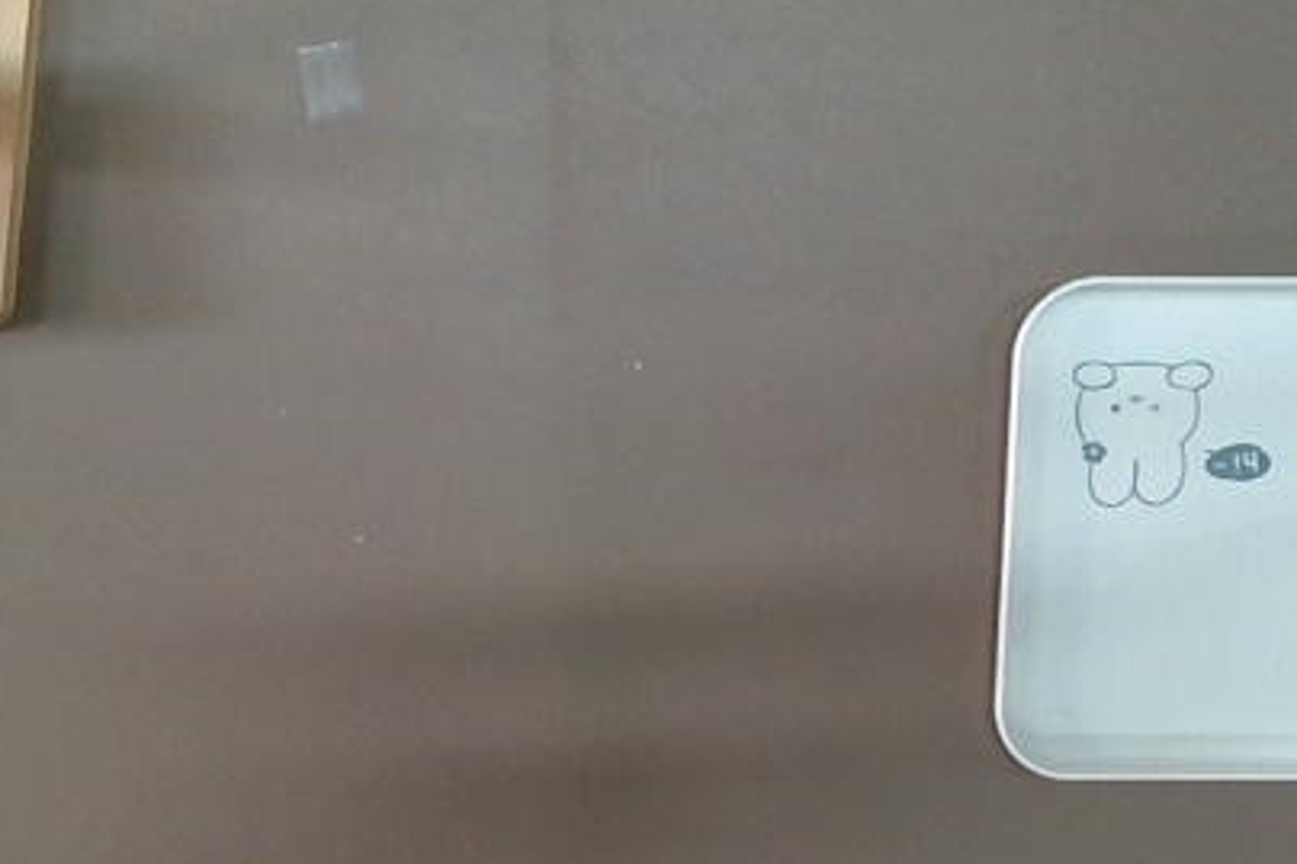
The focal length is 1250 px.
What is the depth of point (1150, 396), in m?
0.529
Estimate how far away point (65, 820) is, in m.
0.571
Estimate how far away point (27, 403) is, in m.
0.542
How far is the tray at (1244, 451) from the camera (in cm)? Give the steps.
Physical size ≈ 21.8 cm
Opposite edges: (1295, 281), (1295, 775)
Size in the image = 775 - 281 = 494 px
Distance from the camera = focal length * physical size / size in the image = 1250 * 21.8 / 494 = 55.2 cm
